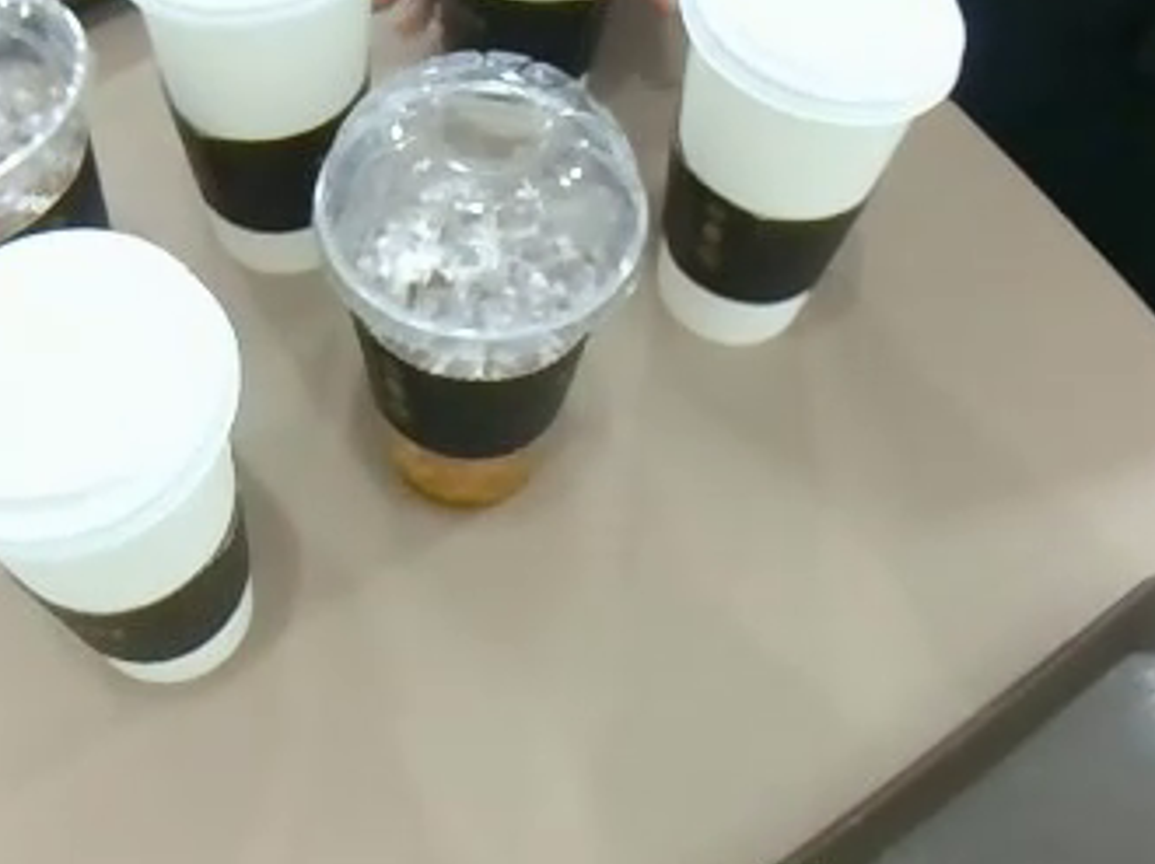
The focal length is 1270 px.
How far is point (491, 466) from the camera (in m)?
0.423
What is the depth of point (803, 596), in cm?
45.9
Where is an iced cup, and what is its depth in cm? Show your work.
Position in the image: (477, 187)
Edges: (356, 318), (645, 220)
Size in pixels = √((645 − 356)² + (318 − 220)²) = 305 px
Actual size ≈ 8.1 cm
Depth = focal length × actual size ÷ size in pixels = 1270 × 8.1 ÷ 305 = 33.7 cm
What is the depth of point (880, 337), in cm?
50.8
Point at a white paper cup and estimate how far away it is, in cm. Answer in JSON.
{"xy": [64, 386], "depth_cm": 28.5}
